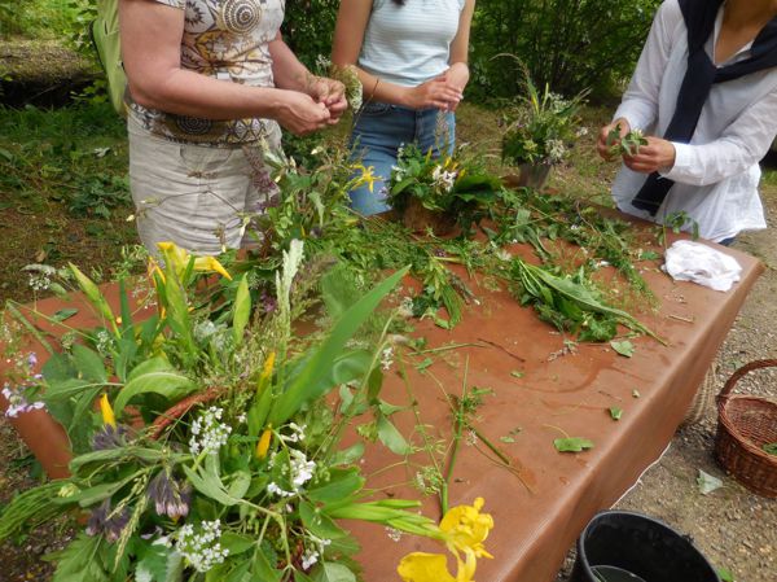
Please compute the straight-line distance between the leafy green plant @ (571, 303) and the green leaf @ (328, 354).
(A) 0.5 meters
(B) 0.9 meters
(B) 0.9 meters
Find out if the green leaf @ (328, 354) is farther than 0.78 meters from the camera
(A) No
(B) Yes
(B) Yes
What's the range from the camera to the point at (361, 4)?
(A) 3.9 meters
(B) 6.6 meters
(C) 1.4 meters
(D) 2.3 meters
(D) 2.3 meters
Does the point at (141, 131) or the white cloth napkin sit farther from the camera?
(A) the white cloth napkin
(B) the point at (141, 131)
(A) the white cloth napkin
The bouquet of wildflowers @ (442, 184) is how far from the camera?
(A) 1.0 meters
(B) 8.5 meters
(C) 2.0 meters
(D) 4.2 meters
(C) 2.0 meters
